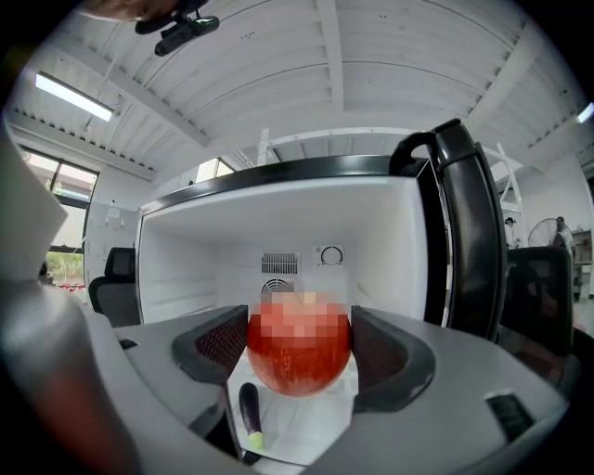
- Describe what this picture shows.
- A gripper holds a round red apple in front of an open fridge with a white interior and a dark eggplant inside, in a room with a white ceiling.
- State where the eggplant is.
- The eggplant is inside the open white fridge compartment.
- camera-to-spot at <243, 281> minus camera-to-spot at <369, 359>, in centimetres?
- 27.7 centimetres
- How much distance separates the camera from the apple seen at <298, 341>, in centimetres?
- 6.9 centimetres
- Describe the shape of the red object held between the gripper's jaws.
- Round, like a ball
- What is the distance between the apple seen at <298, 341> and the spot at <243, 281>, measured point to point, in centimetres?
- 30.1 centimetres
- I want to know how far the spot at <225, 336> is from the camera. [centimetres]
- 6.0 centimetres
